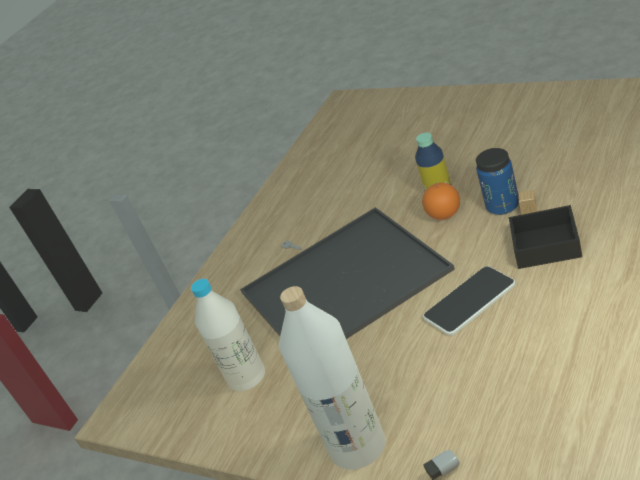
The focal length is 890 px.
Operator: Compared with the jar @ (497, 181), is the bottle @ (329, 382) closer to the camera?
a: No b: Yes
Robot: b
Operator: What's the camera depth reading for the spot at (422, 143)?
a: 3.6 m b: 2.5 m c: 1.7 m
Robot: c
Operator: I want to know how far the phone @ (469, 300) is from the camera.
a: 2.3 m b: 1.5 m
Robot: b
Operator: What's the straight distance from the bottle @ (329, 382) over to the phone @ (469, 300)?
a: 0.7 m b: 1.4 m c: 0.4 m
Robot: c
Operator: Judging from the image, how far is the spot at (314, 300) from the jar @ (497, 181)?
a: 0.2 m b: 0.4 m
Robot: b
